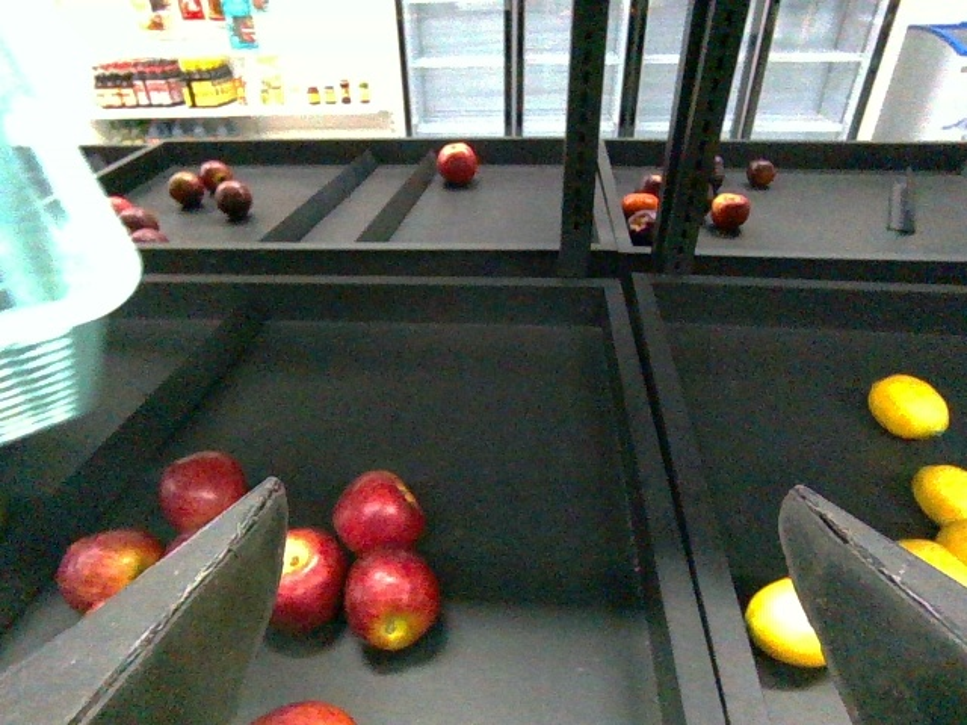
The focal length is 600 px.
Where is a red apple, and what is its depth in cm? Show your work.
Position in the image: (390, 585)
Edges: (392, 550), (392, 650)
Span in pixels = 650 - 550 = 100 px
Real span ≈ 7.7 cm
Depth = focal length × real span / span in pixels = 600 × 7.7 / 100 = 46.2 cm
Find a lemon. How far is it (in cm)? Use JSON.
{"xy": [908, 407], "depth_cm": 66.1}
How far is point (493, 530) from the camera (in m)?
0.60
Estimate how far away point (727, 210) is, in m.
1.18
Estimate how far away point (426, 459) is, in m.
0.69
